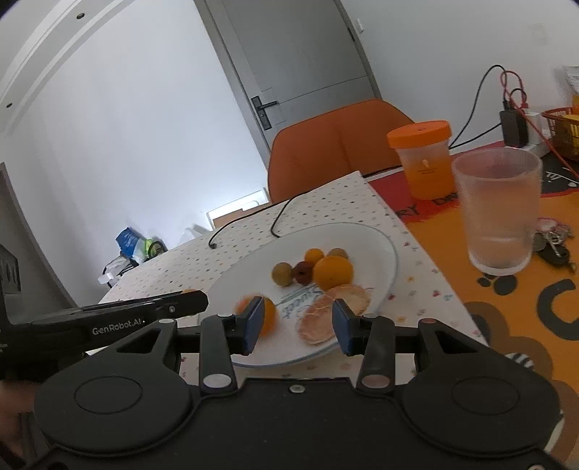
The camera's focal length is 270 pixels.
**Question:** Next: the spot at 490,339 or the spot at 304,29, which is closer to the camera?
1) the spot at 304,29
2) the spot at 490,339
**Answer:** 2) the spot at 490,339

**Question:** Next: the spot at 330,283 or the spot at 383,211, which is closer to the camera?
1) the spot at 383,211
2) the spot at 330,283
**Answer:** 2) the spot at 330,283

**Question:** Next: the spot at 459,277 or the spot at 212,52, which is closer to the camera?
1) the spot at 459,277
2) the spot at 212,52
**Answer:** 1) the spot at 459,277

